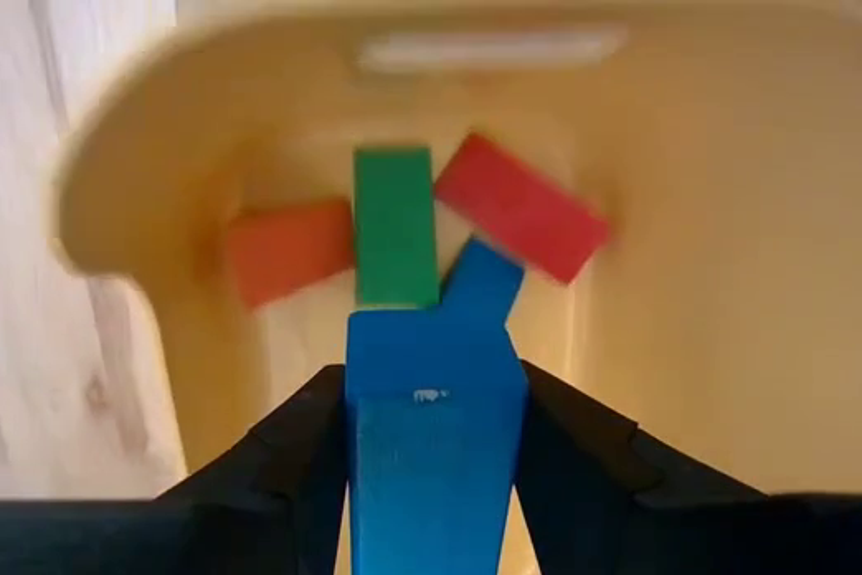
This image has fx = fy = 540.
Operator: Compared to the red block near <497, 192>, is the green block near <398, 281> down or up on screen? Format: JSON
Robot: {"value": "down"}
Operator: where is the small blue painted wooden block near <435, 377> relative to the red block near <497, 192> in camera left/right, up/down, forward/back terms? Measure in mm. A rough figure will do. Use signs: + is left and down and forward. Format: JSON
Robot: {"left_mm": 42, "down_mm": 57, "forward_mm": -132}
Operator: Assess: is the red block near <497, 192> too wide for a finger spread of 20mm? Format: JSON
Robot: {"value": true}
Operator: Destination is the green block near <398, 281>. Moving the small blue painted wooden block near <435, 377> there: closer to the camera or farther from the camera? Format: JSON
Robot: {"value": "farther"}
